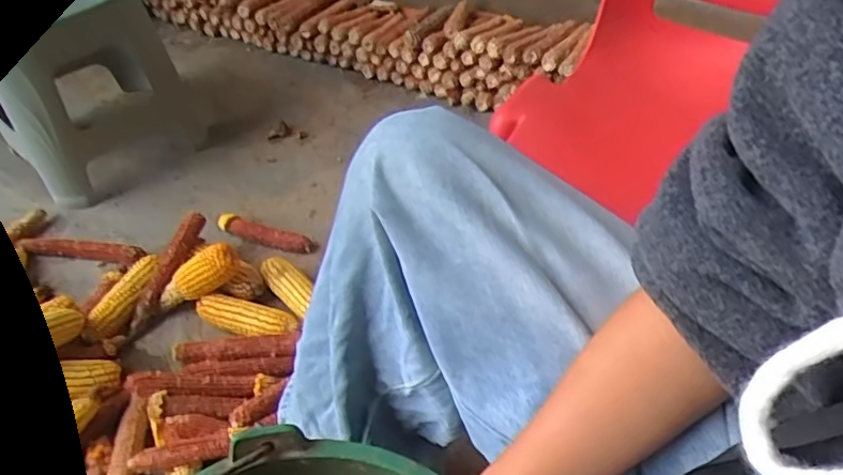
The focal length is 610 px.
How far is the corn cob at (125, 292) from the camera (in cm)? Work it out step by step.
Opposite edges: (157, 258), (87, 339)
Physical size ≈ 15.2 cm
Size in the image = √((157 - 87)² + (339 - 258)²) = 107 px
Depth = focal length · physical size / size in the image = 610 · 15.2 / 107 = 86.7 cm
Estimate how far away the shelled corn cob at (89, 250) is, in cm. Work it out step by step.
Opposite edges: (19, 242), (142, 256)
Physical size ≈ 19.6 cm
Size in the image = √((142 - 19)² + (256 - 242)²) = 124 px
Depth = focal length · physical size / size in the image = 610 · 19.6 / 124 = 96.4 cm
